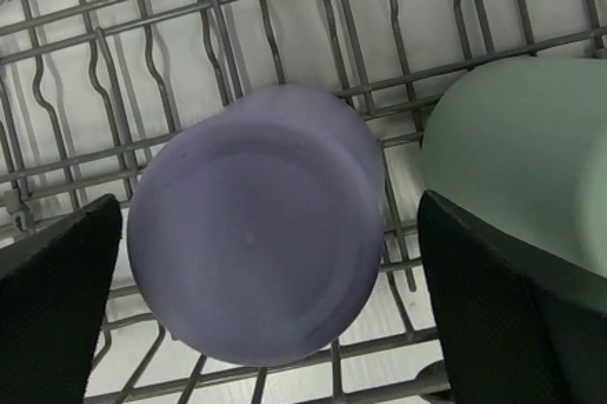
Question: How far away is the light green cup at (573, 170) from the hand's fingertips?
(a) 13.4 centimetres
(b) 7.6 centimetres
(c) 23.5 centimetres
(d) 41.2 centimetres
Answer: b

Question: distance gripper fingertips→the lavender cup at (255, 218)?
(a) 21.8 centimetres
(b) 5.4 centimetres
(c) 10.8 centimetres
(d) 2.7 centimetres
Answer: d

